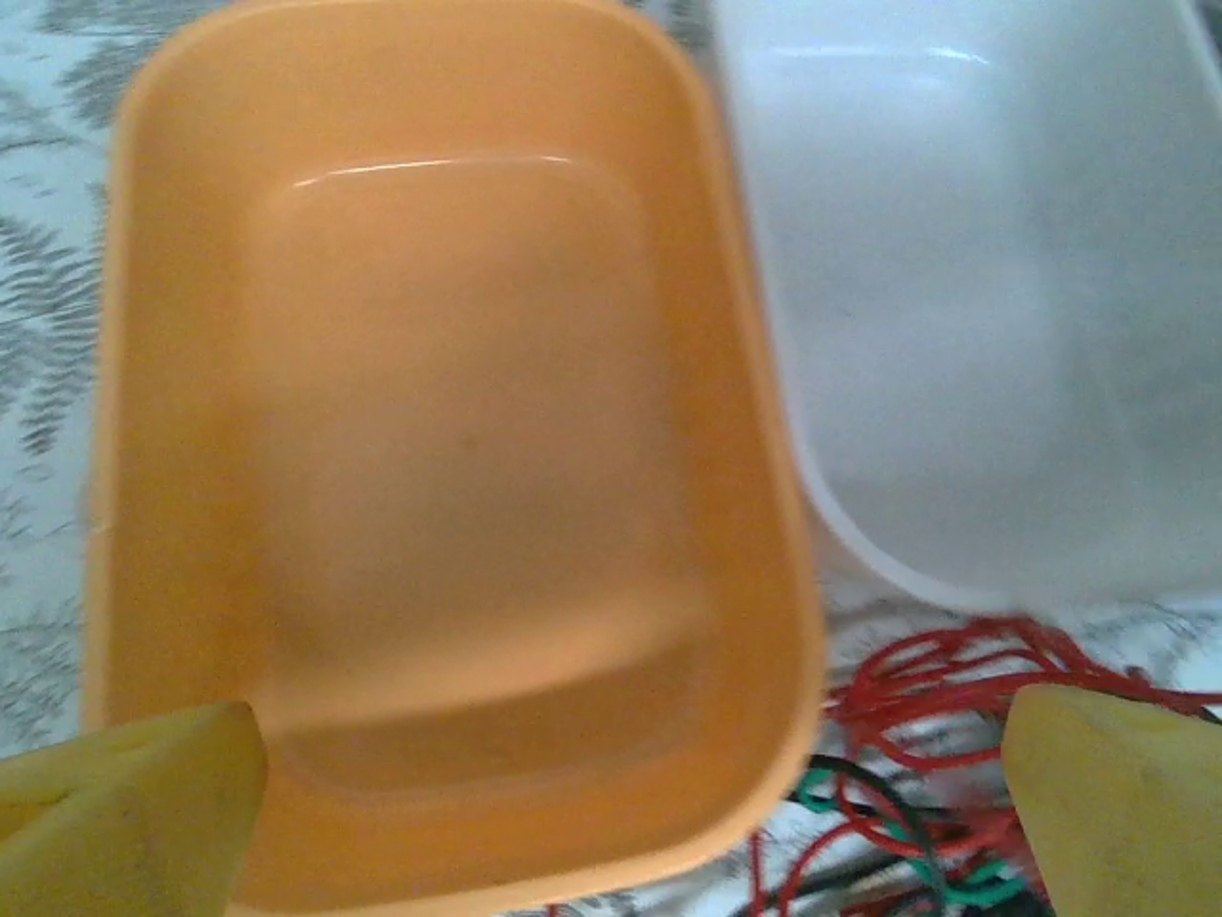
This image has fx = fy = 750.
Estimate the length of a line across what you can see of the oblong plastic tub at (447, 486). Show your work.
Physical size ~ 16.5 cm
Edge pixels: (98, 458), (787, 458)
Apparent size = 787 - 98 = 689 px
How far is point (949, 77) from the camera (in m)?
0.31
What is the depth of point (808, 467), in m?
0.19
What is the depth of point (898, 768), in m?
0.23
